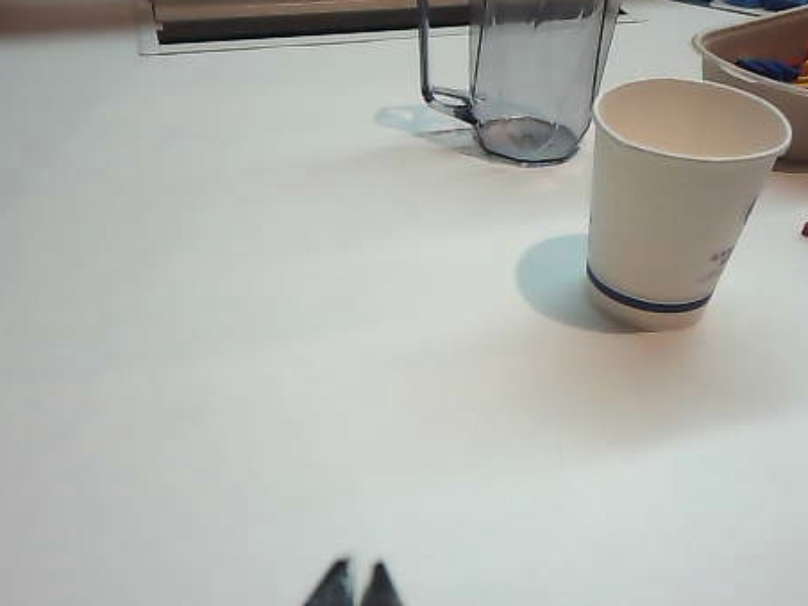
How wide must the gripper open to fit around the paper cup in cm? -> About 5.8 centimeters
In the real world, how long is the paper cup in cm? -> About 10.1 centimeters
Quick one: depth of the paper cup in cm? -> About 30.9 centimeters
